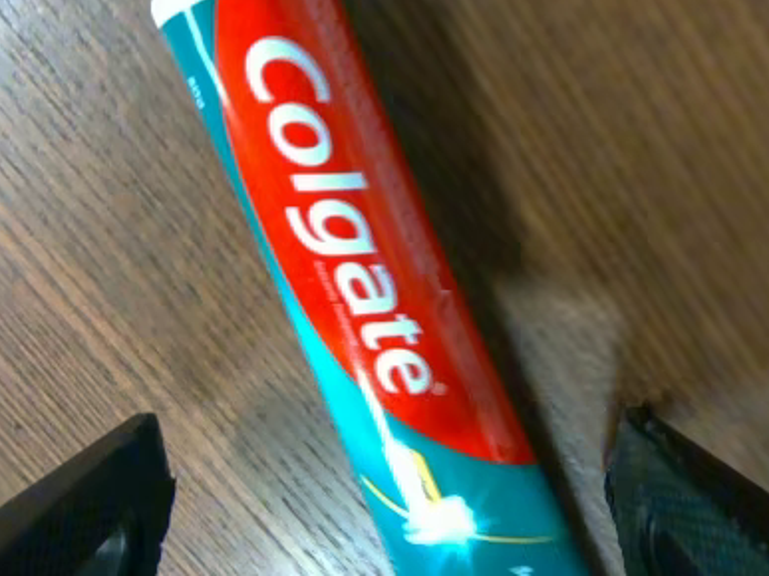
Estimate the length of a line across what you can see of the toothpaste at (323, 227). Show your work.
Real span ≈ 2.1 cm
Edge pixels: (264, 253), (414, 189)
Apparent span = √((414 − 264)² + (253 − 189)²) = 163 px
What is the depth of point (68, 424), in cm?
11.0
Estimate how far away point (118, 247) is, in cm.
10.3
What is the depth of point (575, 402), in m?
0.102
